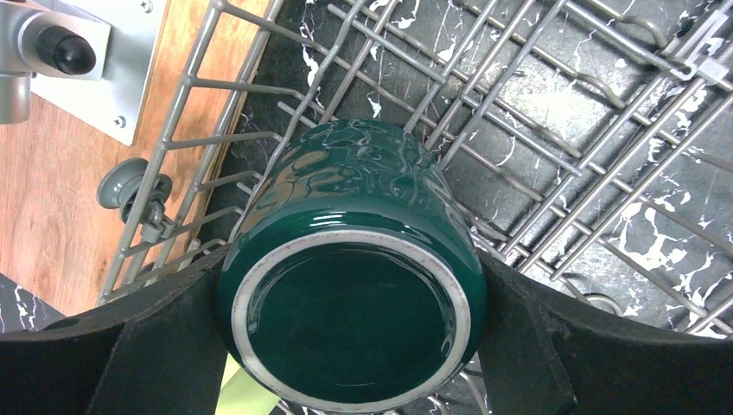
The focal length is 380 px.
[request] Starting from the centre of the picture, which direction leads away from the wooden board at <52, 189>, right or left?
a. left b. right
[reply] b
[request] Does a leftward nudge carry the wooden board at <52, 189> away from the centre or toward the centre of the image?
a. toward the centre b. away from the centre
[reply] b
